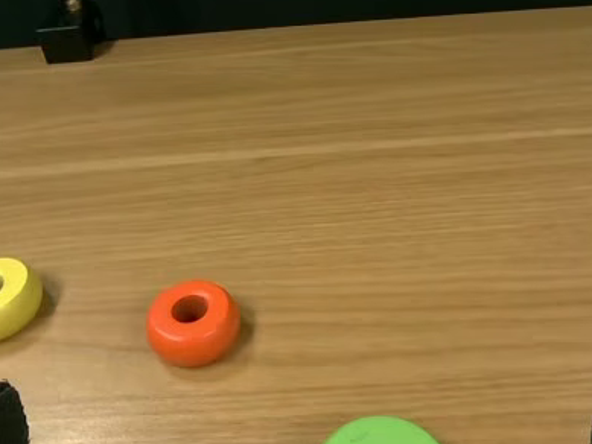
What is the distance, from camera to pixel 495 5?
65.5 centimetres

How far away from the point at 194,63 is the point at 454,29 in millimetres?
250

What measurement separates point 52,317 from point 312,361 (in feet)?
0.460

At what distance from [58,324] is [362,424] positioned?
0.170 metres

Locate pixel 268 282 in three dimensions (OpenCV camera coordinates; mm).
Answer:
(-15, 32, 318)

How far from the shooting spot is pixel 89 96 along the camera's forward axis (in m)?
0.509

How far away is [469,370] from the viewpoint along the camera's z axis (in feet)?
0.870

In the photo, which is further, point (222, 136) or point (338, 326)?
point (222, 136)

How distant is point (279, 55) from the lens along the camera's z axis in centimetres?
54.2

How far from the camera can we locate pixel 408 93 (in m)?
0.467

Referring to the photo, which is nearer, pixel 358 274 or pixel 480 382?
pixel 480 382

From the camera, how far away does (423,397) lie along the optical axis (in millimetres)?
257

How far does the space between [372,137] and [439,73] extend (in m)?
0.113

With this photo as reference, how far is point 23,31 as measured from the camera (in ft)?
2.357

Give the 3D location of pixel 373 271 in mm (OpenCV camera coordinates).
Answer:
(42, 26, 318)

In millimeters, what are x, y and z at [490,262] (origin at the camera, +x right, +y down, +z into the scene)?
(104, 22, 316)

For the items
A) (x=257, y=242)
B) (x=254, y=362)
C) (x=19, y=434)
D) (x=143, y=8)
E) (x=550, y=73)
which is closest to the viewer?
(x=19, y=434)

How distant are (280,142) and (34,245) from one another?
177 millimetres

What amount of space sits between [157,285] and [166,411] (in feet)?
0.264

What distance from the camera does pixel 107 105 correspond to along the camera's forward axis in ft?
1.619

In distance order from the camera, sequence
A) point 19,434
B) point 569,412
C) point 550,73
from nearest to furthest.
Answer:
point 19,434
point 569,412
point 550,73

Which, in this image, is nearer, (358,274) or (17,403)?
(17,403)

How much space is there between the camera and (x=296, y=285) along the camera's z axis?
0.315 m
